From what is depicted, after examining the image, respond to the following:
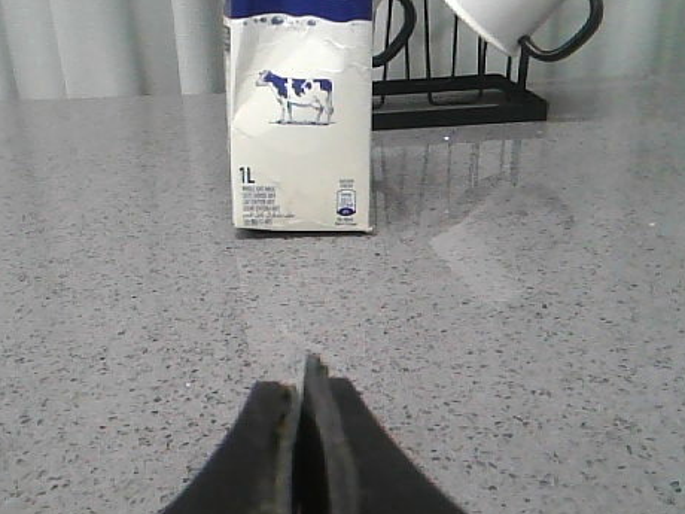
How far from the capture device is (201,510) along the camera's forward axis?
7.7 centimetres

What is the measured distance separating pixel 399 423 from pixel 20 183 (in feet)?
1.176

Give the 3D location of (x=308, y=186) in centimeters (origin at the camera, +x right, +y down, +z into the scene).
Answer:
(-1.8, -3.7, 38.1)

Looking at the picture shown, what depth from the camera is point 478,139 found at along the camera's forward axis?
0.563 metres

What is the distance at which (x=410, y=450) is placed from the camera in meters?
0.234

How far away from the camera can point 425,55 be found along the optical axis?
0.738 metres

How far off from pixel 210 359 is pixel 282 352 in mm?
28

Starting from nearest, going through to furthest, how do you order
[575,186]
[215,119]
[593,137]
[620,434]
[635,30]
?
[620,434] < [575,186] < [593,137] < [215,119] < [635,30]

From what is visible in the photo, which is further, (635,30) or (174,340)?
(635,30)

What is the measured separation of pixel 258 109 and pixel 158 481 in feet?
0.666

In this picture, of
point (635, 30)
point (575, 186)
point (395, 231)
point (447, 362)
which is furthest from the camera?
point (635, 30)

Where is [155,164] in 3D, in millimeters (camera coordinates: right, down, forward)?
(-136, -67, 526)

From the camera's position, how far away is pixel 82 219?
16.80 inches

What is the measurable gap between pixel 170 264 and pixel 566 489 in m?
0.223

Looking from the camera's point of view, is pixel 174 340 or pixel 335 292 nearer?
pixel 174 340

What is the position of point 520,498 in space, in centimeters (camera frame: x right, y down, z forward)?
(5.1, 7.0, 21.6)

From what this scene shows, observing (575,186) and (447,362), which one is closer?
(447,362)

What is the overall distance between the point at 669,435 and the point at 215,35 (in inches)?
24.00

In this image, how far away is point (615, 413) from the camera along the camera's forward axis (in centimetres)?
25.2

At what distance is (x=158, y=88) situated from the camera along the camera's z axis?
76.1 cm

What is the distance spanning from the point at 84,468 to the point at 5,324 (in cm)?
11.5

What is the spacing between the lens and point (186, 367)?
0.280 meters

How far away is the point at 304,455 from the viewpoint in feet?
0.357
